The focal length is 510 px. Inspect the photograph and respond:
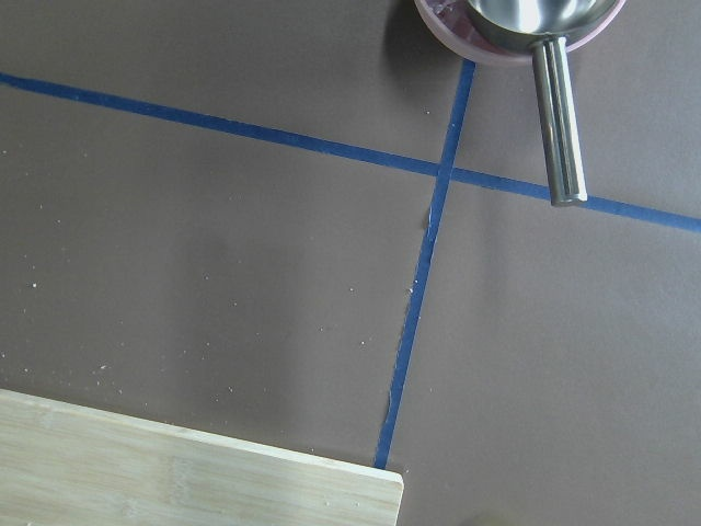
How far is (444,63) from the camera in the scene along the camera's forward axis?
1.266 ft

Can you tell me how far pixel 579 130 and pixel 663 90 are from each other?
7.0 centimetres

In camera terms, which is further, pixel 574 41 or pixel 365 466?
pixel 365 466

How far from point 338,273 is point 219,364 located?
0.119 m

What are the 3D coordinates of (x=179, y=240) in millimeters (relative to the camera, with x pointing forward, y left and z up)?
(395, 135, 16)

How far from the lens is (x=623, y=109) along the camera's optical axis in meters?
0.387

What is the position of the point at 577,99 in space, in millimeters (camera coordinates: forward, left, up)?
(387, -172, 124)

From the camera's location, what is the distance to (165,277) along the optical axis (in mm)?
397

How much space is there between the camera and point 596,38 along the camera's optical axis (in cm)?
38.4

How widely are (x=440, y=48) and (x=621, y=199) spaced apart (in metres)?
0.182

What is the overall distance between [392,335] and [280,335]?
8.8 centimetres

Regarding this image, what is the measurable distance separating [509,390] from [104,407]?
0.322m

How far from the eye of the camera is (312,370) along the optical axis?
0.401 m

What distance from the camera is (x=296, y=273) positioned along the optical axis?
39.6cm

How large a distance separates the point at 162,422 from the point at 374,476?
0.173m

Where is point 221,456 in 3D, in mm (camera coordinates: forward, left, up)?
(389, 100, -150)

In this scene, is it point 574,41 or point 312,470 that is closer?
point 574,41

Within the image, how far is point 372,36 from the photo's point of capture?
15.16 inches

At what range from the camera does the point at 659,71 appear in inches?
15.16

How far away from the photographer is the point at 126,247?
395 millimetres
